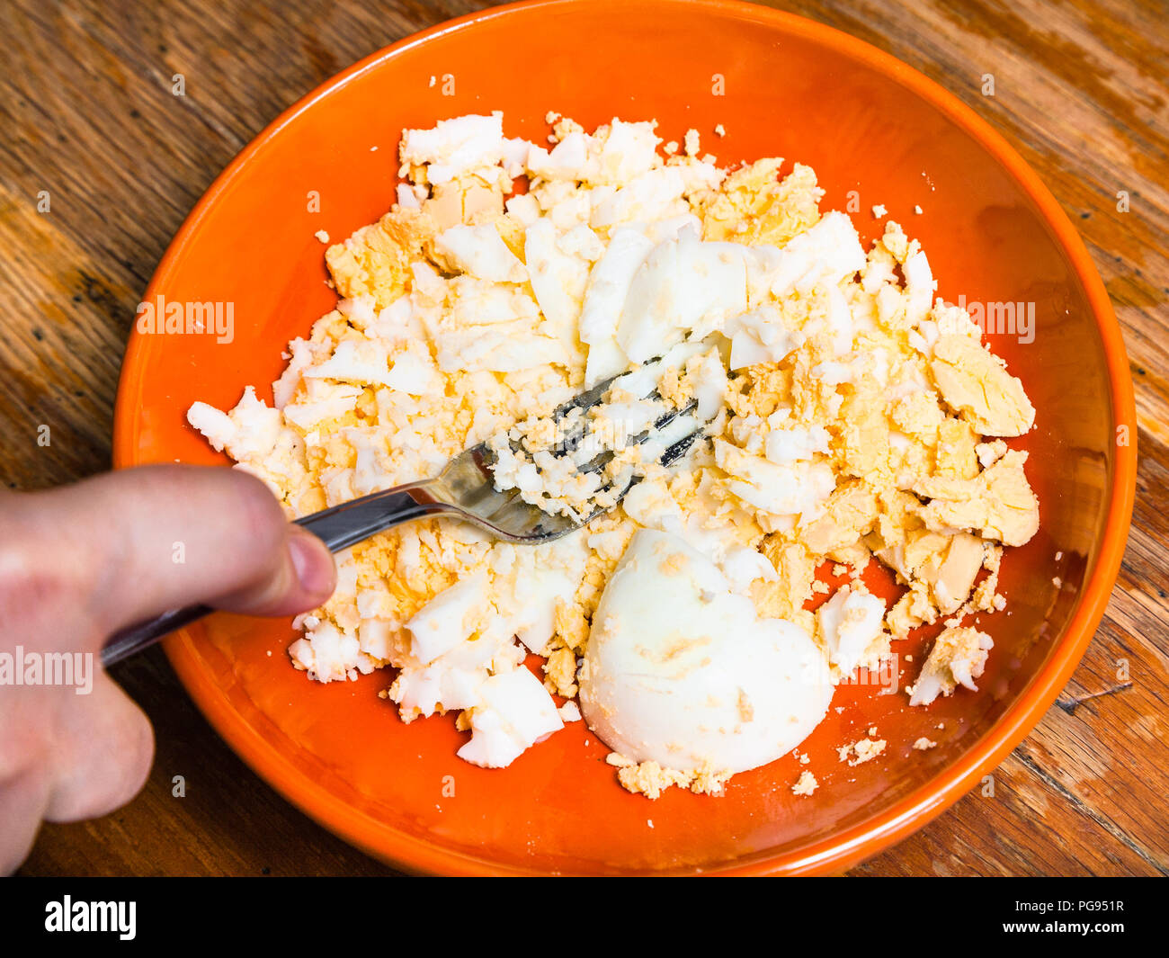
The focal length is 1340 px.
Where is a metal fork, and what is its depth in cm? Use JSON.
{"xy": [433, 498], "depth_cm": 24.8}
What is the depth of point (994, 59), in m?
0.302
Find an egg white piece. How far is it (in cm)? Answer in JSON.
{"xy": [694, 667], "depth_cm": 24.7}
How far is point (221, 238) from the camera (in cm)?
26.3
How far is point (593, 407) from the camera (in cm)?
26.6
